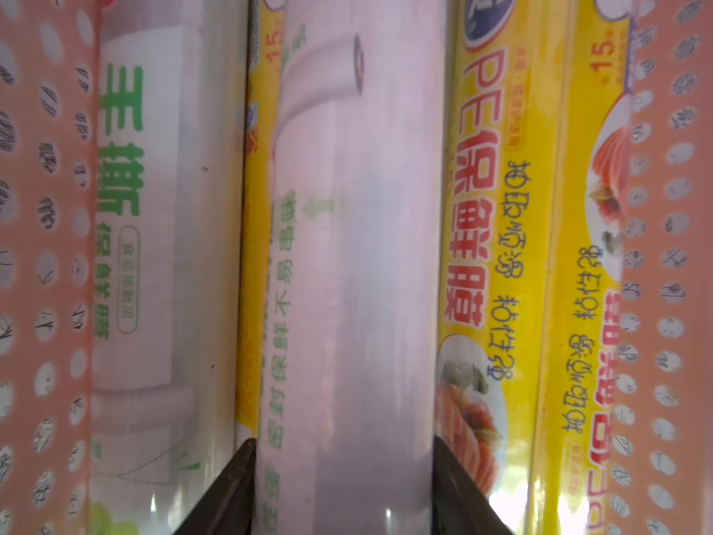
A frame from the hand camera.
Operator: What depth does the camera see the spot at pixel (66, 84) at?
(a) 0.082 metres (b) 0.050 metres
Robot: (a)
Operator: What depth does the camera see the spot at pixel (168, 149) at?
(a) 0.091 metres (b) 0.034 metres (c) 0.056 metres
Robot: (a)
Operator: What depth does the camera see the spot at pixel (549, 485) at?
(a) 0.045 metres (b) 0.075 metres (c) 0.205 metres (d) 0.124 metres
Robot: (d)
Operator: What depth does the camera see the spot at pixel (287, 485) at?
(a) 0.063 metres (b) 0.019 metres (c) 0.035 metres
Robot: (a)
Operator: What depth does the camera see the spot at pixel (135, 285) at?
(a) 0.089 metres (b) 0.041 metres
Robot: (a)
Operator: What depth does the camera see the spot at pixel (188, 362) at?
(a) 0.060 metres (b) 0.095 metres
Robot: (b)
